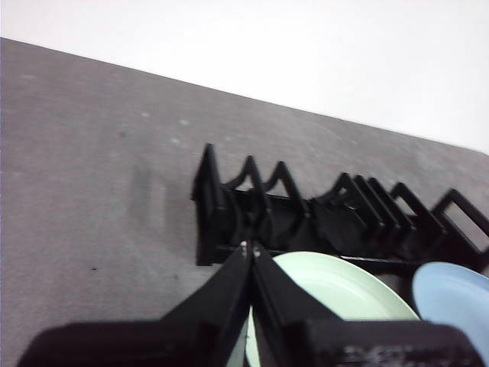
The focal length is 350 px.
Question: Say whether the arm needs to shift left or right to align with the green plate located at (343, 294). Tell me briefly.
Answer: Looks like right.

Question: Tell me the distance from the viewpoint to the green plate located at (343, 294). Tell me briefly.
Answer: Close to 38.1 cm.

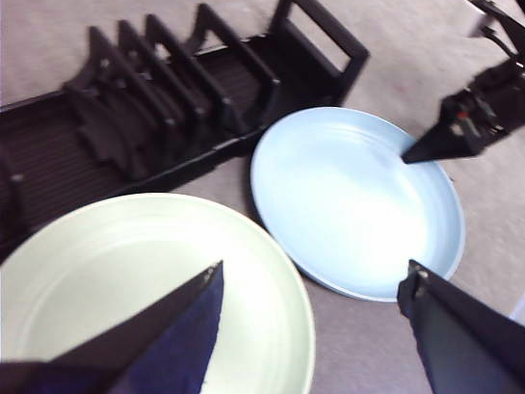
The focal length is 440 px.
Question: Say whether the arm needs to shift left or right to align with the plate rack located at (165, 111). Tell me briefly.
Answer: Looks like left.

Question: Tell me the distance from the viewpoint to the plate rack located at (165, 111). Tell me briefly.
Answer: Close to 29.9 cm.

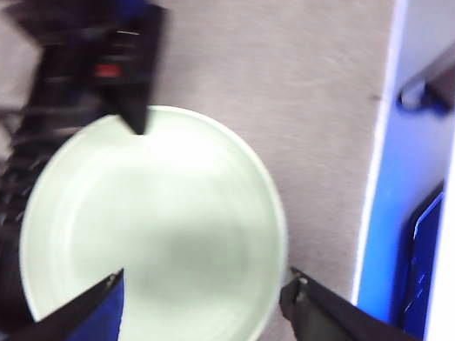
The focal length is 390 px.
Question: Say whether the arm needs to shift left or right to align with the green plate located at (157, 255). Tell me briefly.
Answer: Looks like left.

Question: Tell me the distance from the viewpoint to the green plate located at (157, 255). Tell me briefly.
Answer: Close to 30.4 cm.

